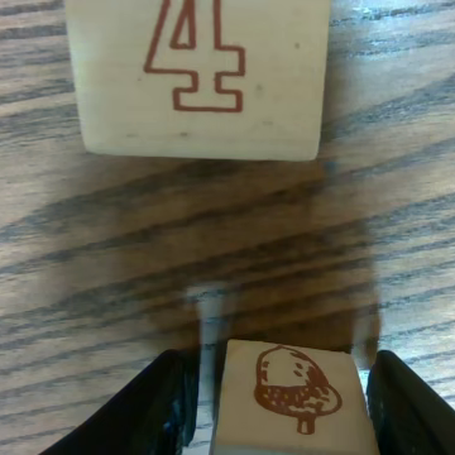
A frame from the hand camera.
- planar TCP move to the pale wooden cube seen at (x=199, y=70): left 0.7 centimeters, up 6.8 centimeters
- the pale wooden cube seen at (x=199, y=70) z distance from camera: 4.9 centimeters
